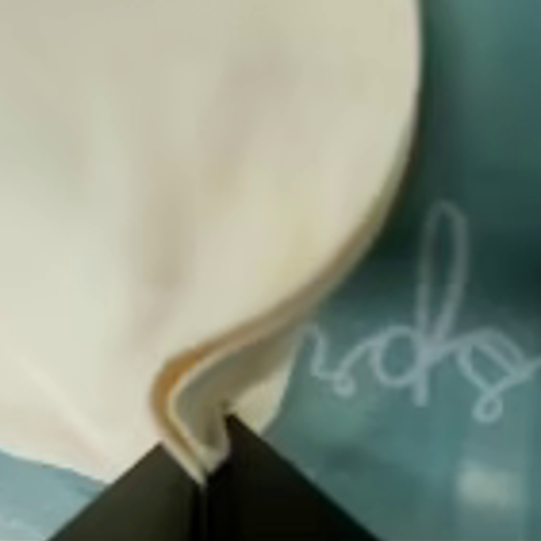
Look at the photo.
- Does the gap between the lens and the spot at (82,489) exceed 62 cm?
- nope
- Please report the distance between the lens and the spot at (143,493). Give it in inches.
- approx. 5.8 in
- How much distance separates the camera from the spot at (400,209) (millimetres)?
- approx. 153 mm
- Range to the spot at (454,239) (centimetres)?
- approx. 15.2 cm
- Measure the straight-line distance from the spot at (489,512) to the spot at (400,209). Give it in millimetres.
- approx. 80 mm
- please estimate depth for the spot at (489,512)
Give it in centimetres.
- approx. 19.5 cm
